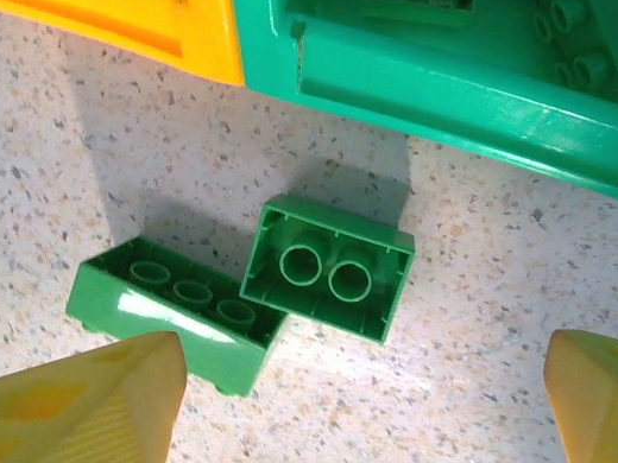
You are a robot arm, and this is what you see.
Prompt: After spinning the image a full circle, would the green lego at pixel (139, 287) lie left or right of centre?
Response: left

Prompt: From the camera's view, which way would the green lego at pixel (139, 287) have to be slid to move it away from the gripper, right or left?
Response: left

